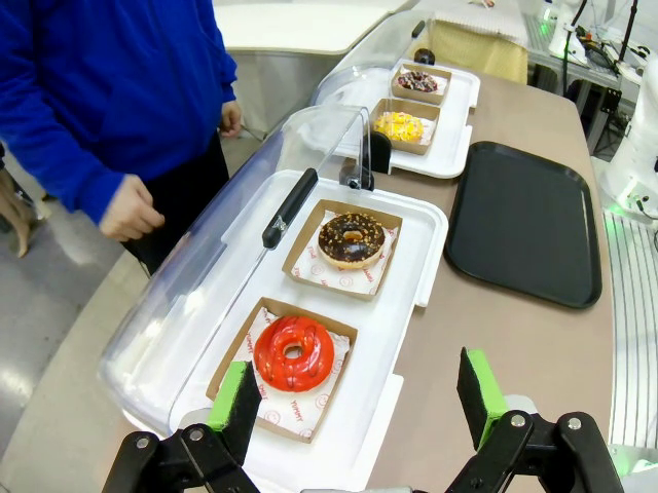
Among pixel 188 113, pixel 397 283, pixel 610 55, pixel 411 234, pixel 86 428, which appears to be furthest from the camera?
pixel 610 55

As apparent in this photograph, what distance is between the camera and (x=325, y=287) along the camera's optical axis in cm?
48.2

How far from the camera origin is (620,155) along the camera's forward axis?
705mm

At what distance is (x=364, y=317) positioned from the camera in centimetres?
46.8

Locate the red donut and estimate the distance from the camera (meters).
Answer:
(293,353), 0.429 meters

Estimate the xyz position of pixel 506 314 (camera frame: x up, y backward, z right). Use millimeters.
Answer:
(-85, -462, 240)

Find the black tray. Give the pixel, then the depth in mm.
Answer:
[524, 221], 566 mm

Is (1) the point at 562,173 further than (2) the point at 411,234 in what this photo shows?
Yes

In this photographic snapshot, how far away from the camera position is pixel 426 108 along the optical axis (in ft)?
2.40

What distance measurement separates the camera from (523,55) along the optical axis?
118.6cm

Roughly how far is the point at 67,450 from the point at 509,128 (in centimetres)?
183.7

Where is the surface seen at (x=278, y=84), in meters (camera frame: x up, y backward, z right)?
(0.904, -1.865, -0.274)

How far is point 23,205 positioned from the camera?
71.71 inches

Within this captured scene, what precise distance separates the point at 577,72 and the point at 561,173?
1122 millimetres

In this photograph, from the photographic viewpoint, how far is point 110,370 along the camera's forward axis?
269 millimetres

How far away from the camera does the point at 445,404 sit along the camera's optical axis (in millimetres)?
394

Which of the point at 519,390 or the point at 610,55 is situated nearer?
the point at 519,390

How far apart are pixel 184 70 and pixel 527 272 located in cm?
65.6

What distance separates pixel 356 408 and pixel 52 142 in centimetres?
56.8
